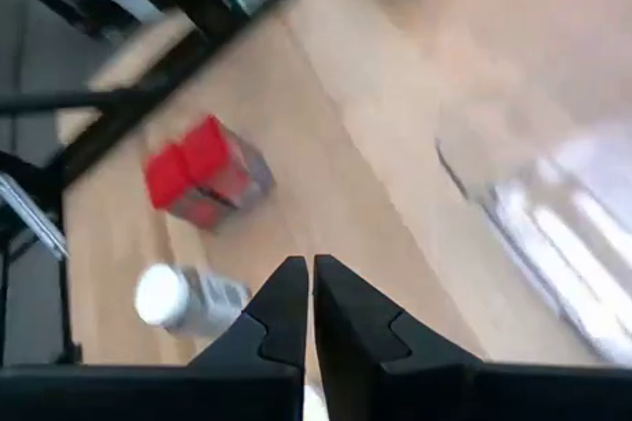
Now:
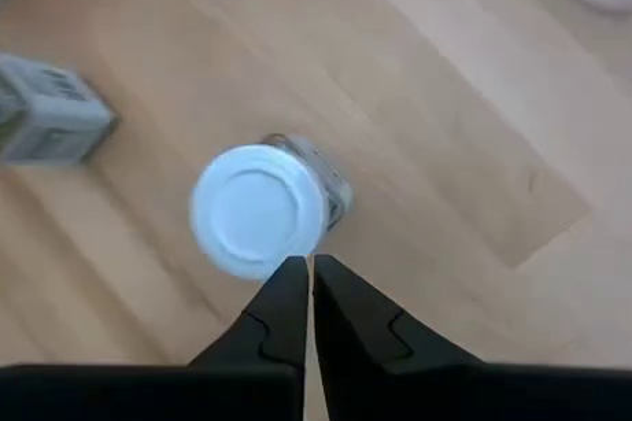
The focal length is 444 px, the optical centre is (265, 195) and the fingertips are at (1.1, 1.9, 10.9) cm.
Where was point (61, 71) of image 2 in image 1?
[234, 284]
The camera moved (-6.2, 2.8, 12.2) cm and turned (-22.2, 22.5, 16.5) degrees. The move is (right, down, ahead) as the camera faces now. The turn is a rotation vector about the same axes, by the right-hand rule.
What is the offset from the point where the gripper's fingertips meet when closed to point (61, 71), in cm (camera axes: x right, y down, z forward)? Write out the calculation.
Same point in image 1: (234, 284)
Lens distortion: small
Corrected for the turn = (234, 284) rotated by (22.2, -22.5, -16.5) degrees = (49, 143)
Disparity in y = 143 − 71 = 72 px
Pixels from centre = 143 − 195 = -52 px
Depth = (focal length × move down − pixels from centre × move ahead) ÷ disparity = (444 × 2.8 − (-52) × 12.2) ÷ 72 = (1243.2 − (-634.4)) ÷ 72 = 1877.6 ÷ 72 = 26.1 cm
Right of the camera ≈ -12.1 cm
Down from the camera ≈ -7.3 cm
From the fingertips = (right, down, depth) − fingertips = (-12.1, -7.3, 26.1) − (1.1, 1.9, 10.9) = (-13.2, -9.2, 15.2) cm
Between the fingers? no
